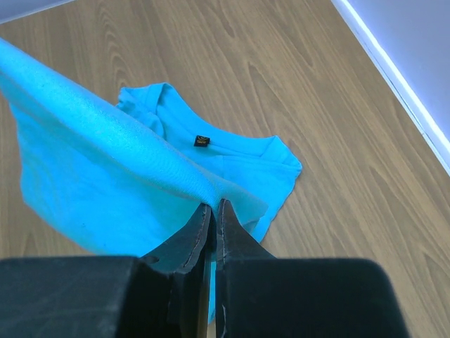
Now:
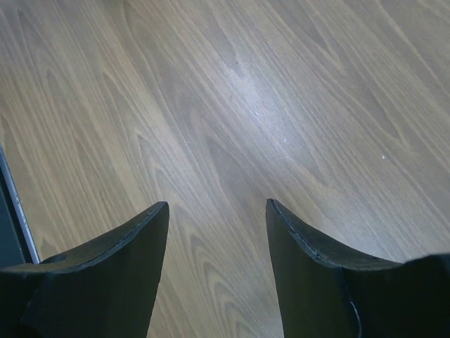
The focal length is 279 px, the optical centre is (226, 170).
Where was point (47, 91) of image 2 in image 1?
out of view
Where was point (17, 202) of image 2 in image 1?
out of view
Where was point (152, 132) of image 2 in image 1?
out of view
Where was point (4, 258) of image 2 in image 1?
out of view
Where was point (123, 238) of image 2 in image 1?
on the gripper
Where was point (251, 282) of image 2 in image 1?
out of view
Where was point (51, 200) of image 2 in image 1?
out of view
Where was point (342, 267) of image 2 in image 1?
on the gripper
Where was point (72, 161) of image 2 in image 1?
out of view
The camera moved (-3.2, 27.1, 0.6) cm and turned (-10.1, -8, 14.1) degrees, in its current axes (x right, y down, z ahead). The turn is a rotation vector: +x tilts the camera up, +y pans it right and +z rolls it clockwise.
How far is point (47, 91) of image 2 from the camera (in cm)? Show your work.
In image 1: out of view, so can't triangulate
Depth by eye: about 35.9 cm
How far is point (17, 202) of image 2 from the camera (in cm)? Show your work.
In image 1: out of view, so can't triangulate
Depth by eye: about 34.9 cm
